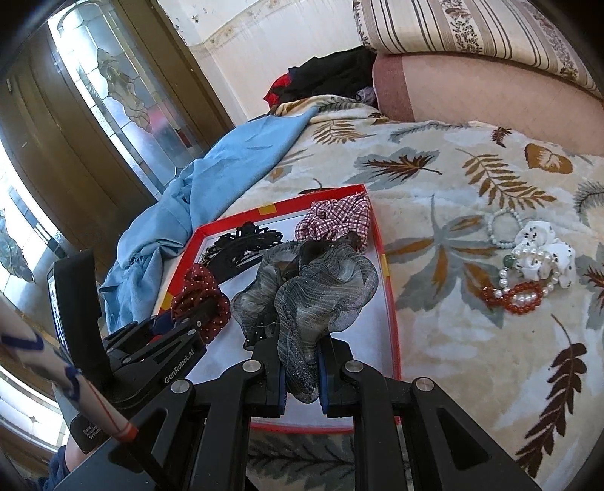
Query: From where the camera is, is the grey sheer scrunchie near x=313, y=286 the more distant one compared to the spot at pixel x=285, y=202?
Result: No.
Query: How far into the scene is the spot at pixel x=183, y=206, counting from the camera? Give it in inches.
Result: About 17.2in.
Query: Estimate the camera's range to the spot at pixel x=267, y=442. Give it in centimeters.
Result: Close to 14.9cm.
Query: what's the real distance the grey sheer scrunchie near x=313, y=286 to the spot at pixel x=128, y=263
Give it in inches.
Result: roughly 17.4in
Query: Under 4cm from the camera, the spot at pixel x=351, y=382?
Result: No.
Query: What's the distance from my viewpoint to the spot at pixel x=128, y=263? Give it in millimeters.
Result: I'd say 373mm.
